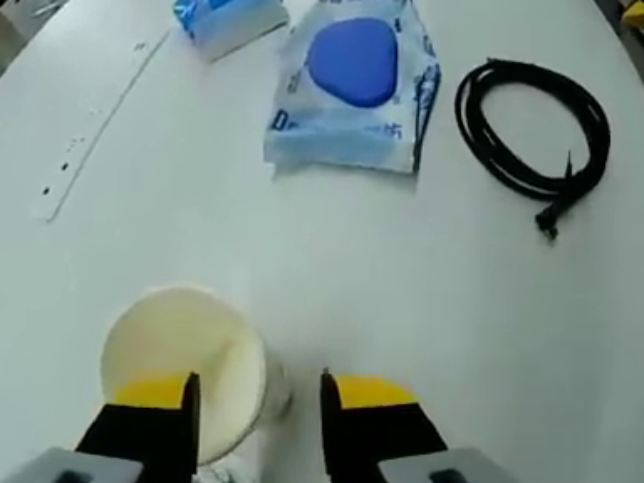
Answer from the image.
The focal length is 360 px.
- Given 0.2 meters, is the spot at pixel (x=269, y=89) nearer the camera than that? (yes/no)
- No
- How far is the spot at pixel (x=341, y=321) from where the picture was taken?
- Around 0.201 meters
- what depth is the spot at pixel (x=495, y=44) at
- Around 0.271 meters
- Along the viewing direction, how far away is the spot at pixel (x=280, y=2)?
- Around 0.306 meters
- How far is the spot at pixel (x=495, y=44) away from the spot at pixel (x=84, y=332)?
- Around 0.439 meters
